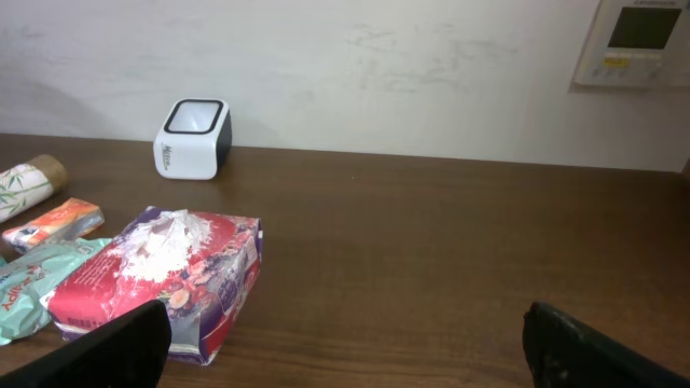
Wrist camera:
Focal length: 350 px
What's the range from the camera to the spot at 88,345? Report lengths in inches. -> 2.7 in.
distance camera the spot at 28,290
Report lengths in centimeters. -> 27.9 cm.
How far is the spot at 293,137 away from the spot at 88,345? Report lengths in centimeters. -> 56.9 cm.
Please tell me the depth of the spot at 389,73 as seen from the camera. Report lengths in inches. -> 21.9 in.
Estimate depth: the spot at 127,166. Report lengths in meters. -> 0.552 m.
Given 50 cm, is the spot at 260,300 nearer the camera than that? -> Yes.
